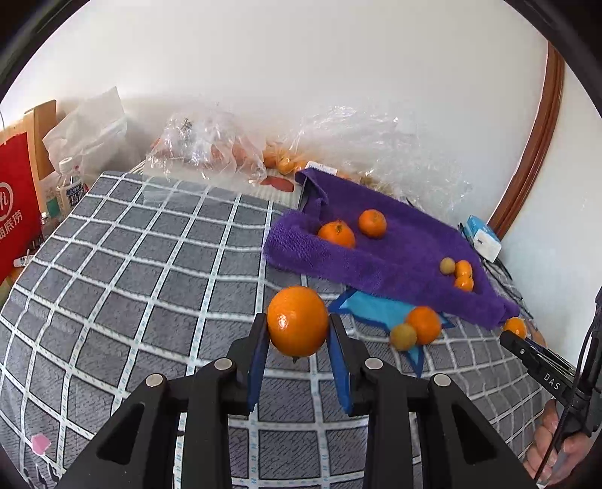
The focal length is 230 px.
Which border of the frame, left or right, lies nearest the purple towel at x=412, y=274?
right
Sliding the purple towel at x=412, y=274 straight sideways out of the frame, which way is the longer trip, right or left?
left
